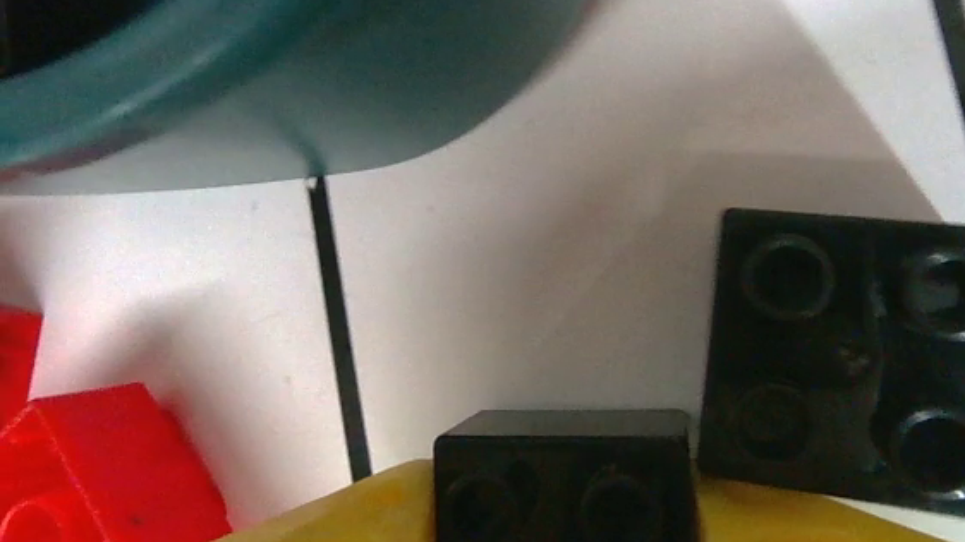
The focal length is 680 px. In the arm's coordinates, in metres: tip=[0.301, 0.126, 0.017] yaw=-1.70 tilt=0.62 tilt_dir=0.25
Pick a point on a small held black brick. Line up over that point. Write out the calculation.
Small held black brick: at (567, 527)
Where the gripper would land: (563, 500)
Error right in the picture ≈ 0.003 m
Error up in the picture ≈ -0.001 m
Picture right, in the arm's axes = (cos(yaw), sin(yaw)) = (cos(-1.70), sin(-1.70)) = (-0.129, -0.992)
Picture up, in the arm's axes = (-sin(yaw), cos(yaw)) = (0.992, -0.129)
Move = error right × picture right + error up × picture up = 0.003 × (-0.129, -0.992) + (-0.001) × (0.992, -0.129) = (-0.001, -0.003) m
New position = tip + move = (0.301, 0.126) + (-0.001, -0.003) = (0.300, 0.123) m
Distance to move = √((-0.001)² + (-0.003)²) = 0.003 m
Lined up to begin with (within 0.02 m)? 0.003 < 0.02, so yes
